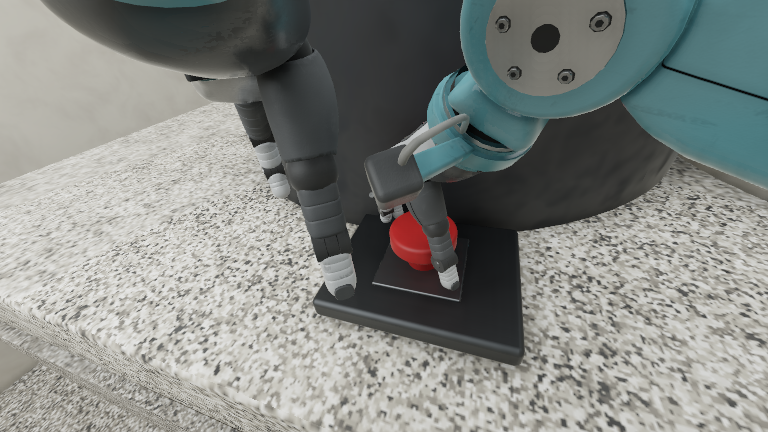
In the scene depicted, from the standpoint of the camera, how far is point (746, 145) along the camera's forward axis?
8.5 centimetres

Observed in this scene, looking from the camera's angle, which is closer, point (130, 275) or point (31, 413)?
point (130, 275)

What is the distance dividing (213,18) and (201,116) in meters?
1.177

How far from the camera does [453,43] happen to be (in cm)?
24.4

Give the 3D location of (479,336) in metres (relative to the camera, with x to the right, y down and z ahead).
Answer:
(0.081, 0.102, 0.235)

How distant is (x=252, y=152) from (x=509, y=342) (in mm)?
677

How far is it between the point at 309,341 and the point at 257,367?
5.0cm

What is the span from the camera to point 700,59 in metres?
0.078

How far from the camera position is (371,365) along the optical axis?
0.249 metres

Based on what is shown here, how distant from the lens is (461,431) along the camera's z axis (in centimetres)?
20.5

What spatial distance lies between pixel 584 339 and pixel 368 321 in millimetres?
195

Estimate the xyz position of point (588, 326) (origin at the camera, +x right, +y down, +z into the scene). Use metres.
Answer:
(0.190, 0.103, 0.258)

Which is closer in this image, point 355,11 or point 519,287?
point 355,11

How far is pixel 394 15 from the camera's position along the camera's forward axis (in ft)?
0.788

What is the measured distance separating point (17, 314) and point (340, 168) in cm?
49.8

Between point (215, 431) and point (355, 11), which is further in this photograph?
point (215, 431)

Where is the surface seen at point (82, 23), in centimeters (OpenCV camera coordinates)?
(-6.7, -4.3, 6.2)

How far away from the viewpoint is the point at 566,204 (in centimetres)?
35.1

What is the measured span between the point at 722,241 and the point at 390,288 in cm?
39.0

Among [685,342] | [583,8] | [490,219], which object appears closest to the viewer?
[583,8]

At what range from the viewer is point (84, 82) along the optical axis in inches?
44.65

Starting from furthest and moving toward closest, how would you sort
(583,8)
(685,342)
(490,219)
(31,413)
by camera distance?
(31,413)
(490,219)
(685,342)
(583,8)

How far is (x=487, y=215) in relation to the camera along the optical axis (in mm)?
352
